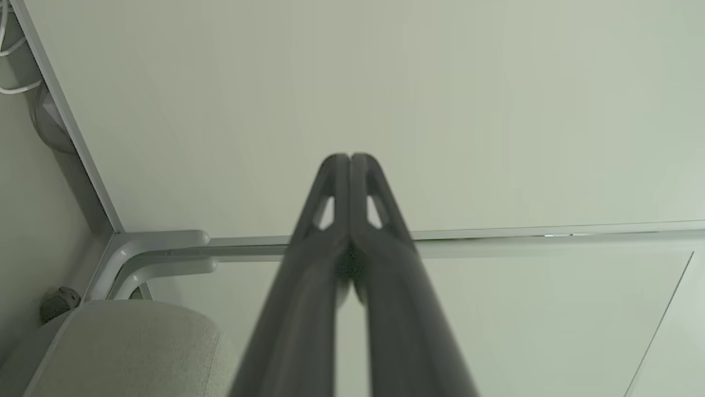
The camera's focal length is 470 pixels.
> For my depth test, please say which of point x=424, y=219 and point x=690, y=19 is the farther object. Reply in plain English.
Comparing how far point x=424, y=219 and point x=690, y=19 are from the camera, the farther is point x=424, y=219.
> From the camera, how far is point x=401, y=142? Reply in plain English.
Seen from the camera, point x=401, y=142 lies at a depth of 77.4 centimetres.
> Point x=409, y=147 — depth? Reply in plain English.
Point x=409, y=147 appears at a camera distance of 78.0 centimetres.
